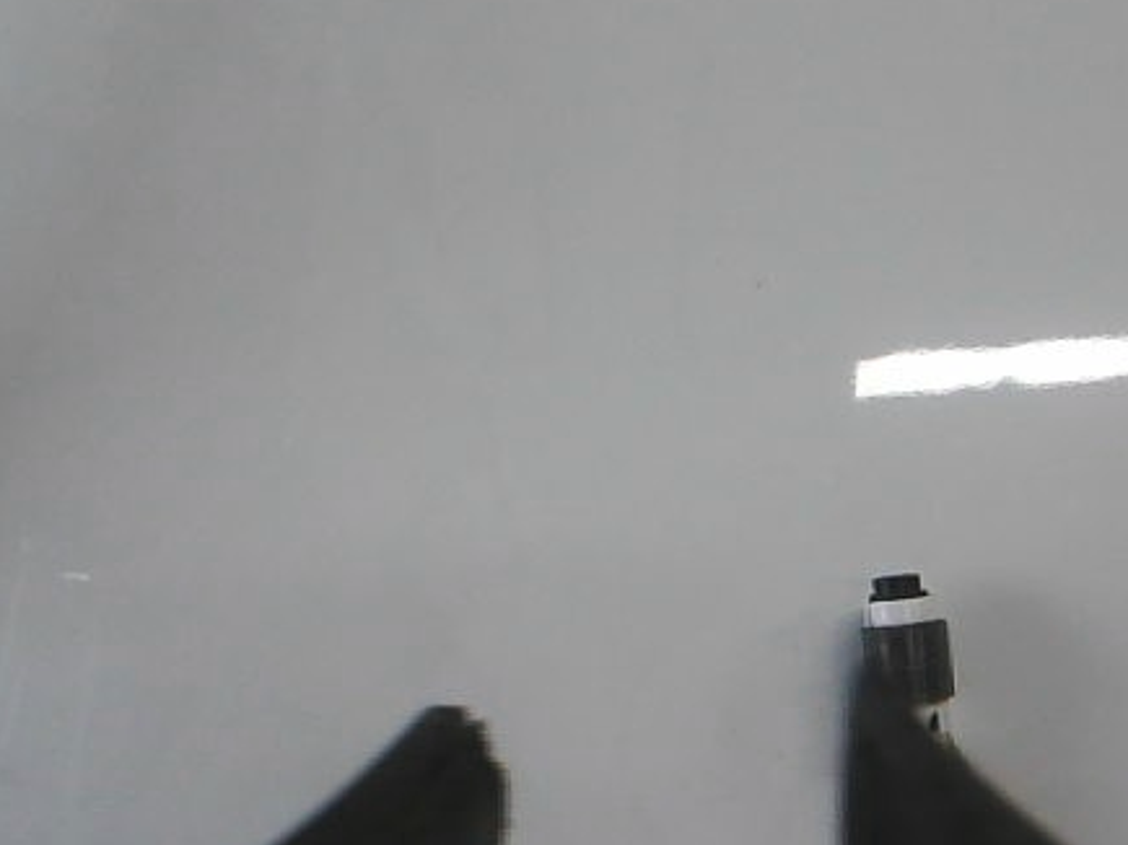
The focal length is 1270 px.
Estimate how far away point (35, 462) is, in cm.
37.7
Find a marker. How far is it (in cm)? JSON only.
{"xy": [908, 633], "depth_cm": 33.0}
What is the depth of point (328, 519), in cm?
37.2
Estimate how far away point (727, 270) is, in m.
0.363
